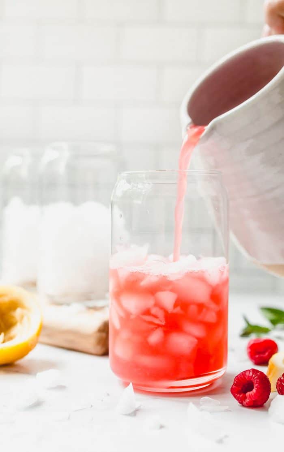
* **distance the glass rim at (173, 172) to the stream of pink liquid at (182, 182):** 0.009 m
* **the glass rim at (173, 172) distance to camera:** 0.519 m
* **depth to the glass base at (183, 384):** 0.513 m
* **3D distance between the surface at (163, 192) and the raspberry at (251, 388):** 0.131 m
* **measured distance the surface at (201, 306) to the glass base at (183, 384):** 0.048 m
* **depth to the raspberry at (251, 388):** 0.505 m
